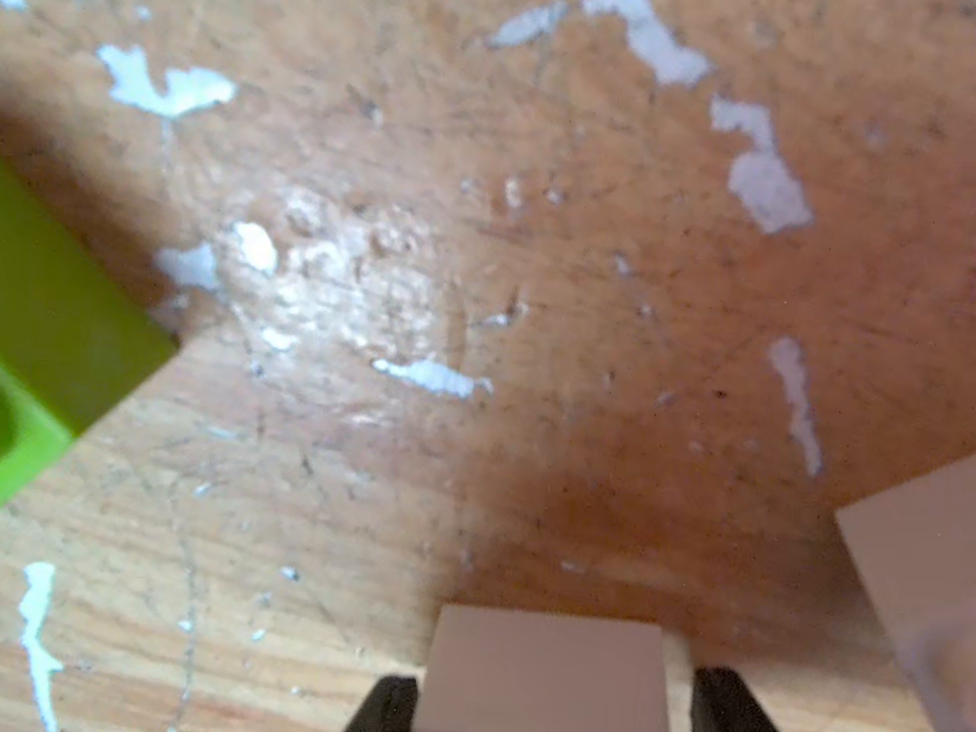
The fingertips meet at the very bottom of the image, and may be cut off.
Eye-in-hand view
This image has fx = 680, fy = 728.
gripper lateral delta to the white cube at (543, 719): left: 0.2 cm
